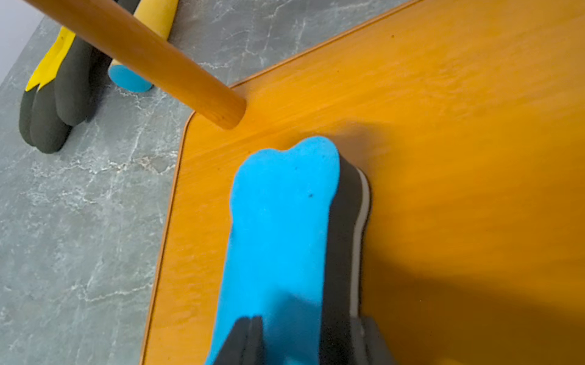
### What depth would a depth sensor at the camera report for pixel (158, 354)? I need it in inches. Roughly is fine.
6

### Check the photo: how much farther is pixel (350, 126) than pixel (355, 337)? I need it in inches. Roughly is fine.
2

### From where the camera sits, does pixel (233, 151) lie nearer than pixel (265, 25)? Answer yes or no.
yes

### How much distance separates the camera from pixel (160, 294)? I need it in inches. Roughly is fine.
6

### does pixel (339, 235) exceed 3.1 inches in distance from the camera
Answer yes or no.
yes

